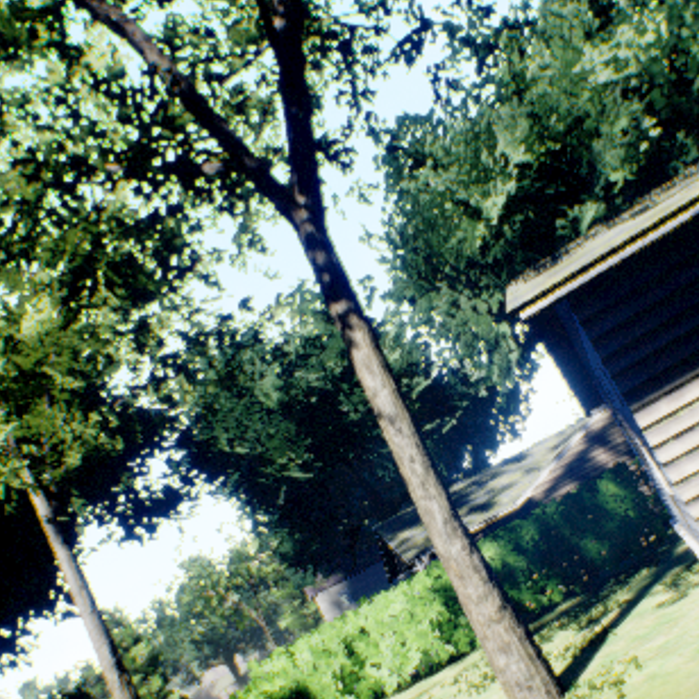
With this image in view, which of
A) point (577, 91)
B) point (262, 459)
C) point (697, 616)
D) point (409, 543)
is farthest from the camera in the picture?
point (262, 459)

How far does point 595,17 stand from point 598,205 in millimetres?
15275

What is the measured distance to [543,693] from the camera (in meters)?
9.93

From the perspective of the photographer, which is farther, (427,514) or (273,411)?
(273,411)

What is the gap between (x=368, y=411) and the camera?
57.6 m

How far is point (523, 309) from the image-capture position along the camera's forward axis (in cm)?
728

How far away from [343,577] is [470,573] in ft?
199

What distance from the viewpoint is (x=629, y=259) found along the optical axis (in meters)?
7.17

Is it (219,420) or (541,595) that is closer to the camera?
(541,595)

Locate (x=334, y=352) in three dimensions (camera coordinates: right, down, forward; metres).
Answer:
(-0.80, 0.54, 53.37)

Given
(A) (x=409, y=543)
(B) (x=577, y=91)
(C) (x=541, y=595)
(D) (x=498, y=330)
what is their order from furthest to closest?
1. (D) (x=498, y=330)
2. (B) (x=577, y=91)
3. (A) (x=409, y=543)
4. (C) (x=541, y=595)

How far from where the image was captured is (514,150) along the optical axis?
27707 millimetres

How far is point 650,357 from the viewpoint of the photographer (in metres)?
7.90

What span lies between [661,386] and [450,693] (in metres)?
11.3

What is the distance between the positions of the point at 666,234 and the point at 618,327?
4.57 feet

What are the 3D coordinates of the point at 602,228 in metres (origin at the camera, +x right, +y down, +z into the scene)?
(4.29, -1.99, 12.21)

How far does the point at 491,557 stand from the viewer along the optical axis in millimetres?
22135

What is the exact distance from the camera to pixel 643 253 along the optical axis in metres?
7.68

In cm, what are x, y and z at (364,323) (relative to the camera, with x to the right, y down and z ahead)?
(30, -36, 1215)

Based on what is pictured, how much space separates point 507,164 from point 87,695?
3912cm

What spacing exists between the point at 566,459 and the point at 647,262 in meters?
20.0

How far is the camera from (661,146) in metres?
27.9

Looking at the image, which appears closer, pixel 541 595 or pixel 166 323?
pixel 541 595
